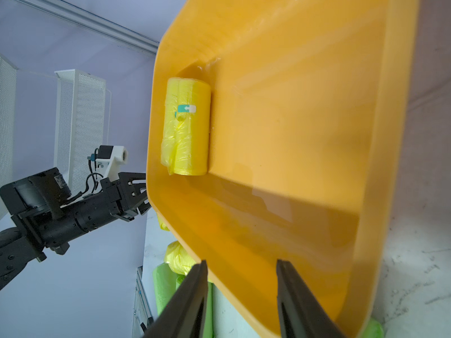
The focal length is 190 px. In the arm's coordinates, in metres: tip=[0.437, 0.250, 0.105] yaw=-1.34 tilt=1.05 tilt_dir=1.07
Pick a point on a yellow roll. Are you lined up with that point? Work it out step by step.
Yellow roll: pixel (185, 134)
Where the gripper would land if lowered vertically: (328, 248)
Gap right in the picture: about -0.180 m
Gap up in the picture: about 0.119 m
Picture right, in the arm's axes = (cos(yaw), sin(yaw)) = (cos(-1.34), sin(-1.34)) = (0.229, -0.973)
Picture up, in the arm's axes = (-sin(yaw), cos(yaw)) = (0.973, 0.229)
Move = gap right * picture right + gap up * picture up = -0.180 * (0.229, -0.973) + 0.119 * (0.973, 0.229) = (0.075, 0.202) m
New position = tip + move = (0.437, 0.250) + (0.075, 0.202) = (0.512, 0.452) m
Distance to move = sqrt(0.075^2 + 0.202^2) = 0.215 m
Lined up (within 0.02 m)? 0.215 >= 0.02, so no
